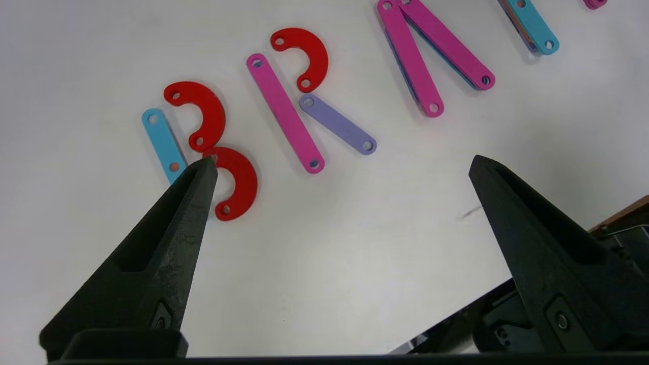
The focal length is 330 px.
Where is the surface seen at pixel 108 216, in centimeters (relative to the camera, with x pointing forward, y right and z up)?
(30.9, -20.2, -3.5)

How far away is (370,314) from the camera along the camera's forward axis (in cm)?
30.7

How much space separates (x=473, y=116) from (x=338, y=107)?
0.14m

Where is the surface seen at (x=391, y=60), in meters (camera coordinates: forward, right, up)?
(0.330, 0.071, 0.121)

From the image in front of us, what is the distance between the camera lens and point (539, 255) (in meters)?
0.08

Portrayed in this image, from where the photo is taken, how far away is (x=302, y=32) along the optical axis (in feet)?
1.06

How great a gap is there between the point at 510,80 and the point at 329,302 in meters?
0.29

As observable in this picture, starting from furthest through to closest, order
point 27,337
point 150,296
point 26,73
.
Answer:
point 26,73 > point 27,337 > point 150,296

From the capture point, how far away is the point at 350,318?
1.004 ft

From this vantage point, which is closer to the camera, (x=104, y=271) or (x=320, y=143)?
(x=104, y=271)

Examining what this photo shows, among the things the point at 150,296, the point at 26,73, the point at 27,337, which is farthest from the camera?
the point at 26,73

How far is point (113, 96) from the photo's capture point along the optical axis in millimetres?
319

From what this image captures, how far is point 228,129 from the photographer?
31.9 cm

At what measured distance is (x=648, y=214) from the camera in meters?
0.33

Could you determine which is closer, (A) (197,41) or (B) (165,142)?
(B) (165,142)

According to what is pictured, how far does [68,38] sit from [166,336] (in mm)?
384

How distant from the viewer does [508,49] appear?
1.096ft

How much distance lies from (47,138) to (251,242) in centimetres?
22.3

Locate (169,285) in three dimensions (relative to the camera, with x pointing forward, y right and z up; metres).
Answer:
(0.082, -0.038, -0.027)

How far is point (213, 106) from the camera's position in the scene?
0.31 m

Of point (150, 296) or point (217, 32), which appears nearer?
point (150, 296)

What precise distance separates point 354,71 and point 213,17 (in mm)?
153

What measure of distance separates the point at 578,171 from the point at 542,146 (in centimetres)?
4.4
